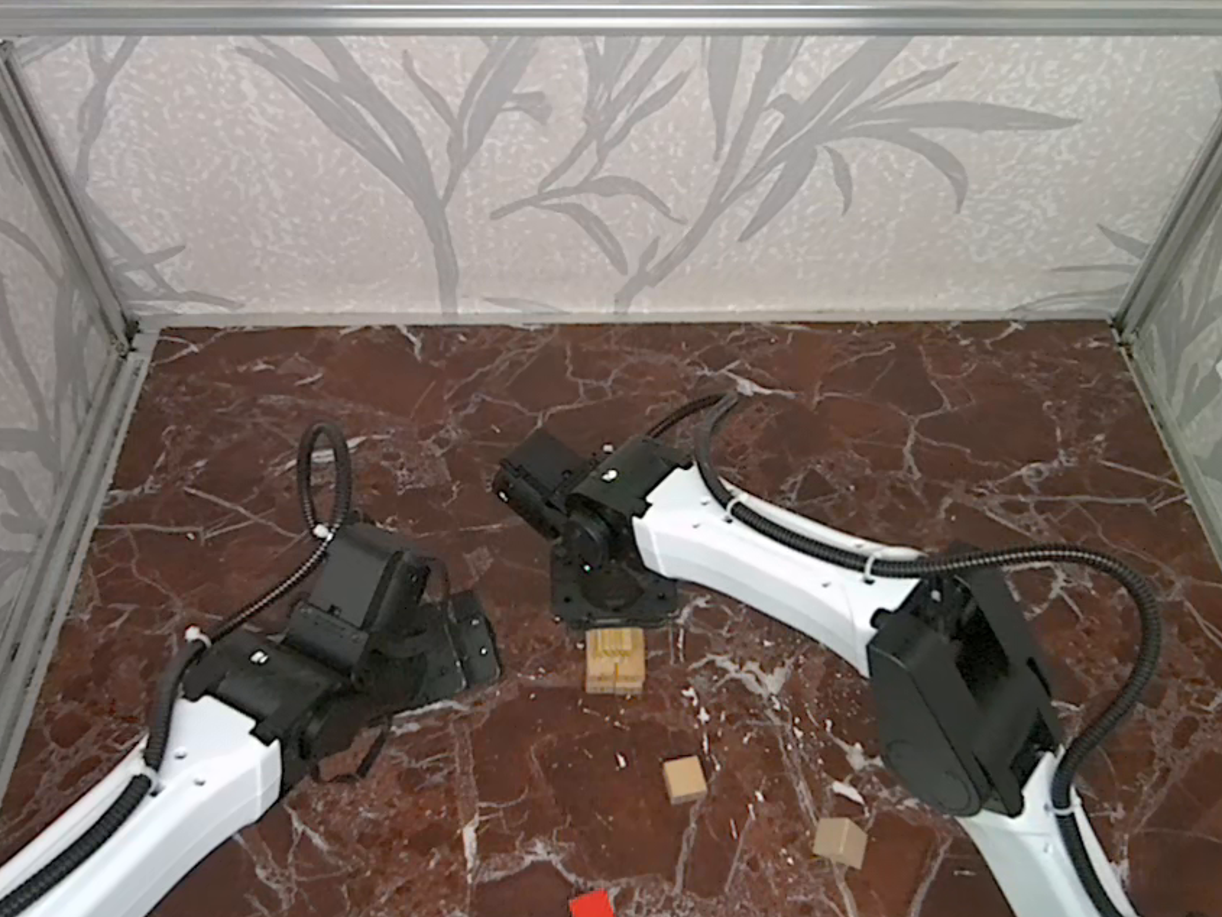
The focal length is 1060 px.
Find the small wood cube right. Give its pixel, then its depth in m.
(840, 838), 0.850 m
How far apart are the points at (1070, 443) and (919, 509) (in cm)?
19.9
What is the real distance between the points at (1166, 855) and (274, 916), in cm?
71.5
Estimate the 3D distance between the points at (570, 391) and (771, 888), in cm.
55.0
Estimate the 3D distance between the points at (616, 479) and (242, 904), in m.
0.47
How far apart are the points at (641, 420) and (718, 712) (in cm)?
34.2
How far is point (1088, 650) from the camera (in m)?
0.98
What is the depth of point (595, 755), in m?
0.91
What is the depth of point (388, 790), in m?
0.89
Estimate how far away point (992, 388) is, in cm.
118.7
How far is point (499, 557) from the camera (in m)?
1.04
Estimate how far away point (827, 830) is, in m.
0.87
